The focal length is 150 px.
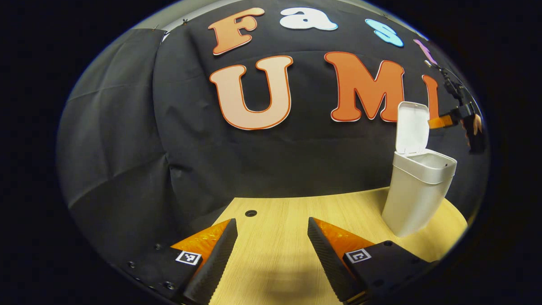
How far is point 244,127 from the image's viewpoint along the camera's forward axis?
50.6 cm

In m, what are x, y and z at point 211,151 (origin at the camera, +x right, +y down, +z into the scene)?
(-0.245, -0.005, 0.559)

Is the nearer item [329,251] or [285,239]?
[329,251]

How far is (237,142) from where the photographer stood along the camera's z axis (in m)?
0.542

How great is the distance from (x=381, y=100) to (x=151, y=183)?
886 mm

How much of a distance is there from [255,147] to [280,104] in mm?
199

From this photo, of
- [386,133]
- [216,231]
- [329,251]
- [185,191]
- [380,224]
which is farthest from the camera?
[185,191]

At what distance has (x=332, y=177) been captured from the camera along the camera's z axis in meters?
0.526

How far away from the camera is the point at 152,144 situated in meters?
0.393

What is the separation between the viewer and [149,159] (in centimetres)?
37.3

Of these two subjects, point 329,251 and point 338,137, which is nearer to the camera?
point 329,251

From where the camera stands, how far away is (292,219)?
469 millimetres

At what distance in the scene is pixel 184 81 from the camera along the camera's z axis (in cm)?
43.3

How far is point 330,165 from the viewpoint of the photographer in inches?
20.00

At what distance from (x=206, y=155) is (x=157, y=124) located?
260 mm

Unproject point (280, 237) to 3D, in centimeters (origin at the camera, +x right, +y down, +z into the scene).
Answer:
(2.9, 30.8, 38.4)

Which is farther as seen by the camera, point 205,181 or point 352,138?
point 205,181

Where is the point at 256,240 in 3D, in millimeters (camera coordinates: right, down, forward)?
(-48, 319, 383)

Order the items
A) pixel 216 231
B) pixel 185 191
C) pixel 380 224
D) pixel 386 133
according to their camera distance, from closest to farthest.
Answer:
1. pixel 216 231
2. pixel 380 224
3. pixel 386 133
4. pixel 185 191

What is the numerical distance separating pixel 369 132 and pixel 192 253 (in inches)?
22.68

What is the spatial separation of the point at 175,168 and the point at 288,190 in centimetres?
48.4

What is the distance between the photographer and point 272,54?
1.271 feet

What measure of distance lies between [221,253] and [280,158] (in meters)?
0.463
